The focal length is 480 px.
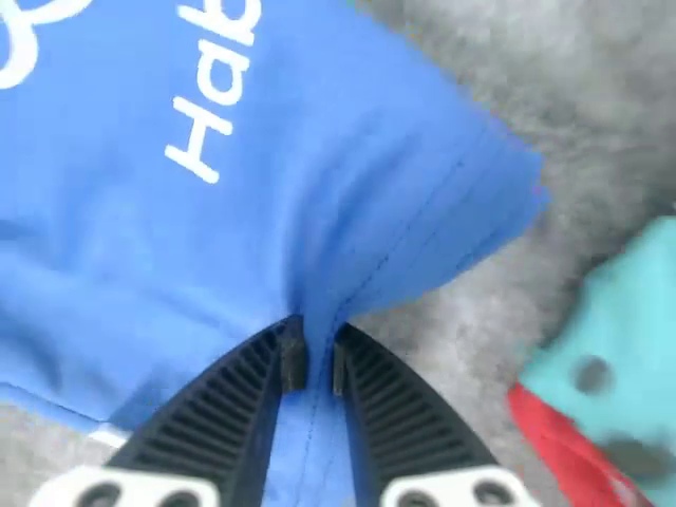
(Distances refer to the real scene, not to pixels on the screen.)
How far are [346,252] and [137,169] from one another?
0.234ft

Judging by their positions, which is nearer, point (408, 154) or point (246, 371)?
point (246, 371)

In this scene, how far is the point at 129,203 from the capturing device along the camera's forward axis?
15.6cm

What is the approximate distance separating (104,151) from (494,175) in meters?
0.120

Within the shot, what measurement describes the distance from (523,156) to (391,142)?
0.040m

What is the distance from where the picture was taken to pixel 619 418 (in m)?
0.127

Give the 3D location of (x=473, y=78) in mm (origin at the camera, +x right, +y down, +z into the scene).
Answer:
(43, -52, 148)

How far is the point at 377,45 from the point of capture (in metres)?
0.136

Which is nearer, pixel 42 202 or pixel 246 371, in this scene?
pixel 246 371

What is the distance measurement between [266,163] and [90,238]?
0.065 metres

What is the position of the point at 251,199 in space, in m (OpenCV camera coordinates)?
(-0.026, -0.016, 0.152)

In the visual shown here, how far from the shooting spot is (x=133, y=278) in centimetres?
16.3

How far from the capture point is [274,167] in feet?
0.482

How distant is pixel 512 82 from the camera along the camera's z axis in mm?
148

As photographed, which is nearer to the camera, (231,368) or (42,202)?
(231,368)

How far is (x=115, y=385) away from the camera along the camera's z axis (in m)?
0.173

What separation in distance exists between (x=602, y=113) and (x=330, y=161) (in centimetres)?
8.7

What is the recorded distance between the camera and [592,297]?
0.446ft

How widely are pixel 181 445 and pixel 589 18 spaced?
0.155 metres

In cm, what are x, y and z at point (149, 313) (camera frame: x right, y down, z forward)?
(-6.3, 2.2, 16.6)

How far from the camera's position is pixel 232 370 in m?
0.107
